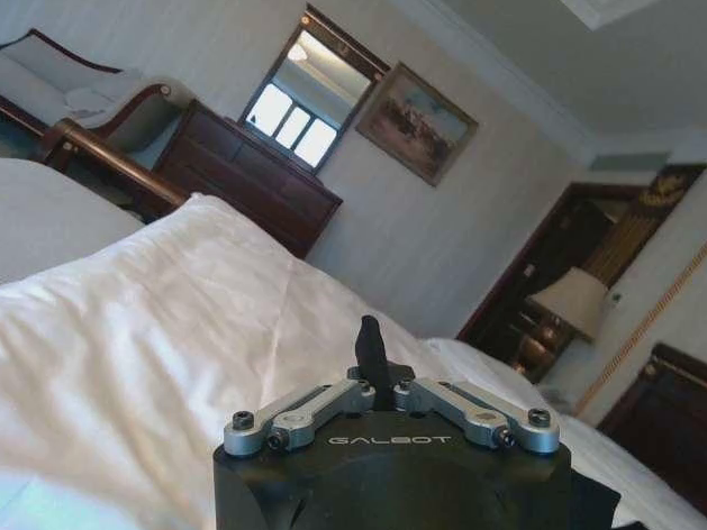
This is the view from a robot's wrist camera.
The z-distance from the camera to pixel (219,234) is 1.1 meters.
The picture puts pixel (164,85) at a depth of 2.5 meters.
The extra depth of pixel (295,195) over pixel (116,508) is 2.7 meters.
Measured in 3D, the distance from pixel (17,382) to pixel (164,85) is 2.6 meters.
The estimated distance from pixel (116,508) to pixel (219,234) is 0.9 meters.
